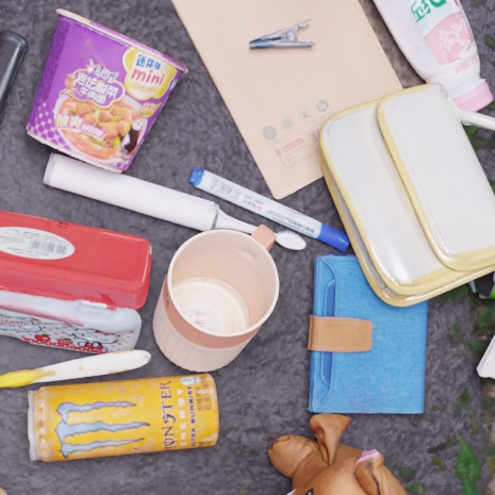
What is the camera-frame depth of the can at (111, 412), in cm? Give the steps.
Edges: (27, 425), (218, 409)
Actual size parallel to the image plane: about 15.1 cm
Size in the image = sqrt((218 - 27)^2 + (425 - 409)^2) = 192 px
Focal length: about 980 px
Distance = focal length * actual size / size in the image = 980 * 15.1 / 192 = 77.1 cm
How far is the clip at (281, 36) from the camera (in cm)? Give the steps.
Edges: (248, 46), (310, 20)
Actual size parallel to the image plane: about 5.6 cm
Size in the image = sqrt((310 - 248)^2 + (46 - 20)^2) = 67 px
Distance = focal length * actual size / size in the image = 980 * 5.6 / 67 = 81.9 cm
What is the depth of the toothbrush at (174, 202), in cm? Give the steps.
Edges: (45, 167), (305, 246)
Actual size parallel to the image plane: about 22.3 cm
Size in the image = sqrt((305 - 45)^2 + (246 - 167)^2) = 272 px
Distance = focal length * actual size / size in the image = 980 * 22.3 / 272 = 80.3 cm
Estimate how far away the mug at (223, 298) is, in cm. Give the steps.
Edges: (216, 229), (216, 370)
Actual size parallel to the image plane: about 10.9 cm
Size in the image = 370 - 229 = 141 px
Distance = focal length * actual size / size in the image = 980 * 10.9 / 141 = 75.8 cm
